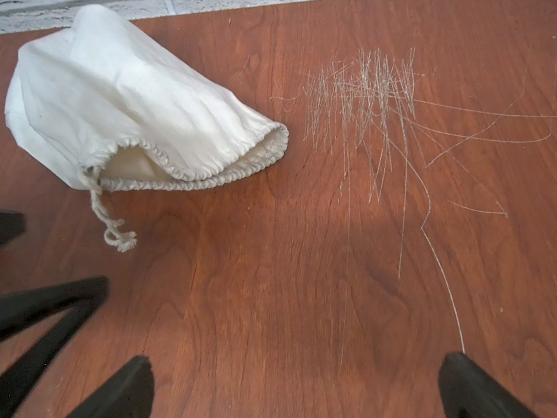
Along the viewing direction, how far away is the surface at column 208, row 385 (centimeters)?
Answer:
About 21.4cm.
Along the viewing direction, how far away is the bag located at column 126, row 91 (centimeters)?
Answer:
About 26.8cm.
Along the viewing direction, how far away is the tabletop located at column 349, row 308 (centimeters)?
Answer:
About 21.8cm.
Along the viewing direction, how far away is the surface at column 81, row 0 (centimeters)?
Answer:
About 43.9cm.
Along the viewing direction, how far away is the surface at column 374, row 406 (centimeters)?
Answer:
About 19.0cm.
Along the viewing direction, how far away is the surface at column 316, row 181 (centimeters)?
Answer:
About 27.1cm.
